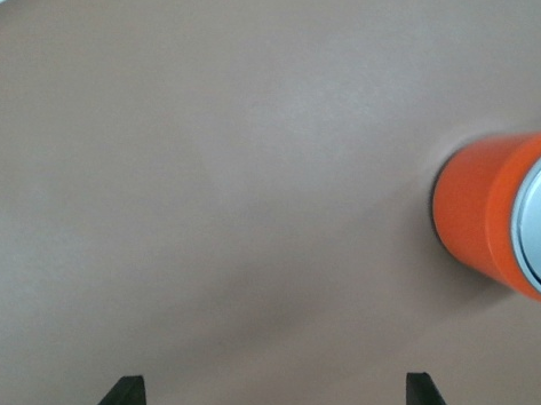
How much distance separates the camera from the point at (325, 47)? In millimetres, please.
572
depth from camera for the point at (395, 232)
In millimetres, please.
591
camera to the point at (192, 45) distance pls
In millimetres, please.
579
